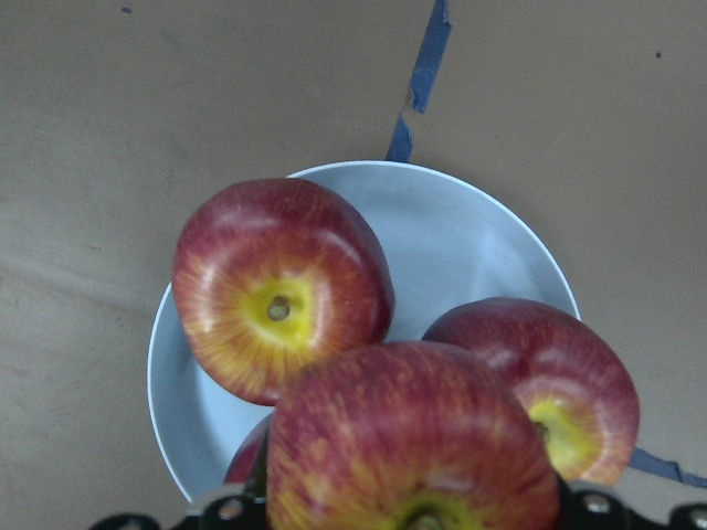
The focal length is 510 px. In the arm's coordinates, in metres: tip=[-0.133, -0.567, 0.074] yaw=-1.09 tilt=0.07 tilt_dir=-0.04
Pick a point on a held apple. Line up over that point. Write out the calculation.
Held apple: pixel (411, 442)
Going straight down, the gripper lands at: (378, 386)
Gap right in the image ≈ -0.001 m
Gap up in the image ≈ 0.023 m (measured parallel to the ground, though from here the point appears below the landing spot)
Image right, in the arm's axes = (cos(yaw), sin(yaw)) = (cos(-1.09), sin(-1.09)) = (0.462, -0.887)
Image up, in the arm's axes = (-sin(yaw), cos(yaw)) = (0.887, 0.462)
Move = gap right * image right + gap up * image up = -0.001 * (0.462, -0.887) + 0.023 * (0.887, 0.462) = (0.020, 0.012) m
Goal = tip + move = (-0.133, -0.567) + (0.020, 0.012) = (-0.113, -0.555) m
Length of the move = sqrt(0.020^2 + 0.012^2) = 0.023 m
Already lined up (within 0.02 m)? 0.023 >= 0.02, so no
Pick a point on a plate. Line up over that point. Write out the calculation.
Plate: pixel (465, 236)
Going straight down, the gripper lands at: (378, 386)
Gap right in the image ≈ 0.037 m
Gap up in the image ≈ 0.066 m
Image right, in the arm's axes = (cos(yaw), sin(yaw)) = (cos(-1.09), sin(-1.09)) = (0.462, -0.887)
Image up, in the arm's axes = (-sin(yaw), cos(yaw)) = (0.887, 0.462)
Move = gap right * image right + gap up * image up = 0.037 * (0.462, -0.887) + 0.066 * (0.887, 0.462) = (0.076, -0.002) m
Goal = tip + move = (-0.133, -0.567) + (0.076, -0.002) = (-0.057, -0.569) m
Length of the move = sqrt(0.076^2 + (-0.002)^2) = 0.076 m
Already lined up (within 0.02 m)? 0.076 >= 0.02, so no
